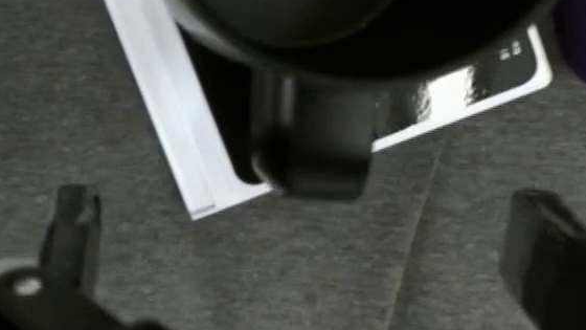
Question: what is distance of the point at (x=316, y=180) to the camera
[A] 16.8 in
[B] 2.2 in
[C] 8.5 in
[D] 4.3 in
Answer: C

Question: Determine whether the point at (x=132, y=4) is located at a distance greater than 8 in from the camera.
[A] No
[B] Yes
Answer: B

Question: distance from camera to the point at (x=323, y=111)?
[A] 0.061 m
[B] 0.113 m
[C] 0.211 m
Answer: C

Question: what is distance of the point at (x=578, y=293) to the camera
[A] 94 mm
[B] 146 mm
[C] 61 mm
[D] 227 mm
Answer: B

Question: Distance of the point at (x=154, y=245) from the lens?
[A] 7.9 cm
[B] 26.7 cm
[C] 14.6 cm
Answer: B

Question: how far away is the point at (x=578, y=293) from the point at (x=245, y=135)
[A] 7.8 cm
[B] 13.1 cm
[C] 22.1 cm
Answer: B

